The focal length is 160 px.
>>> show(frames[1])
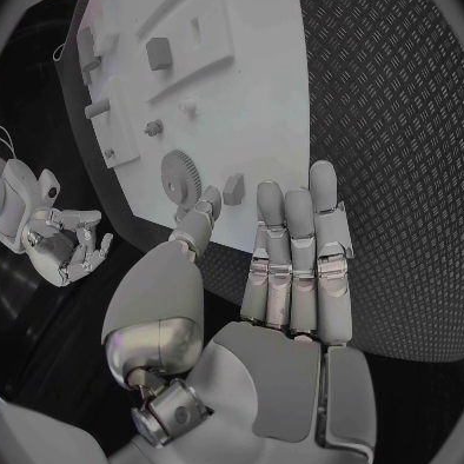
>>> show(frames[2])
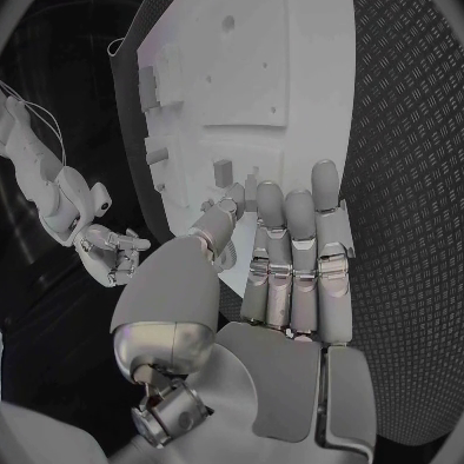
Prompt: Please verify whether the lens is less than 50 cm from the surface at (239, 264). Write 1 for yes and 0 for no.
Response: 1

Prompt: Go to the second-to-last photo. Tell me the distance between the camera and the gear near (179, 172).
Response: 17.0 cm.

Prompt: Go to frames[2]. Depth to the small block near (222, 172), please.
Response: The depth is 16.1 cm.

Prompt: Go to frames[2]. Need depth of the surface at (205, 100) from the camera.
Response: The depth is 15.7 cm.

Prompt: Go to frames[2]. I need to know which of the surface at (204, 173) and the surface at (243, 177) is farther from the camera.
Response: The surface at (204, 173), it's more distant.

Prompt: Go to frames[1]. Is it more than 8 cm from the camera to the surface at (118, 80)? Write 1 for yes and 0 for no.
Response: 1

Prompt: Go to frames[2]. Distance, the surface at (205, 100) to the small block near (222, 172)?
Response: approx 7.3 cm

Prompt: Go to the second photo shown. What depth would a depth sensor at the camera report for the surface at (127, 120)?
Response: I'd estimate 38.6 cm.

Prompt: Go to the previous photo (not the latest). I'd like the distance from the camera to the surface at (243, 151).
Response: Roughly 13.5 cm.

